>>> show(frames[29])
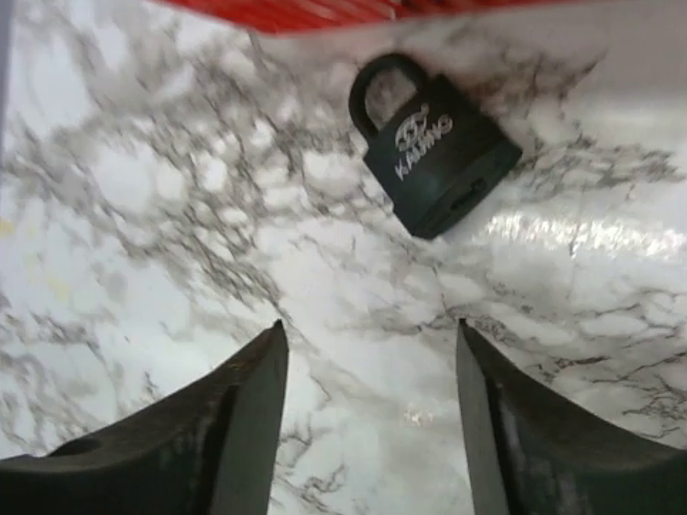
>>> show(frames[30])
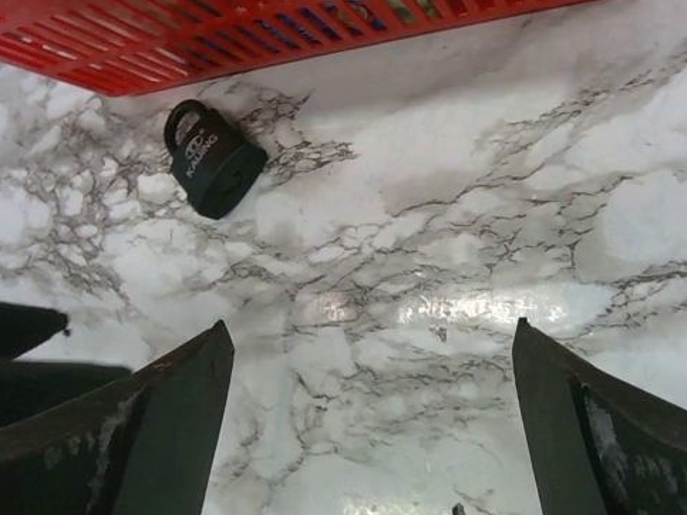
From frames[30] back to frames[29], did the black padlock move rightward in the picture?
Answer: yes
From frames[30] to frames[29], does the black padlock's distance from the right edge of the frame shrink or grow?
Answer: shrink
